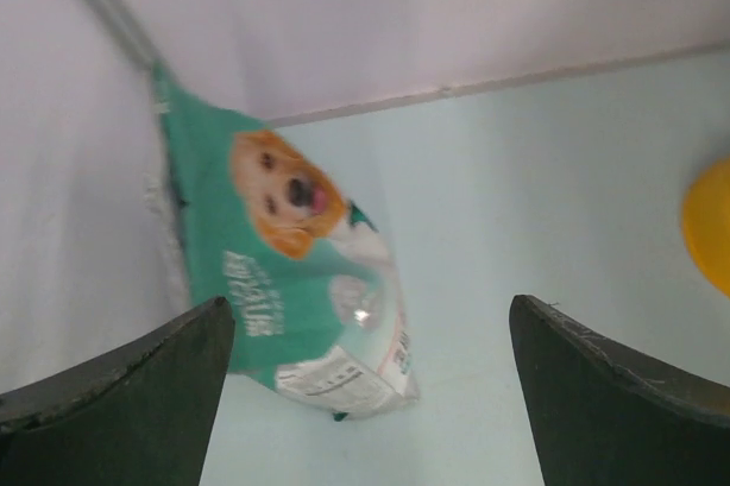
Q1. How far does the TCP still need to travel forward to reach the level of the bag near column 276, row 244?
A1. The forward offset of the bag near column 276, row 244 from the gripper's fingertips along the gripper's pointing direction is 14.9 cm.

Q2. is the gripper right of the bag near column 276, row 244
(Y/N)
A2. Y

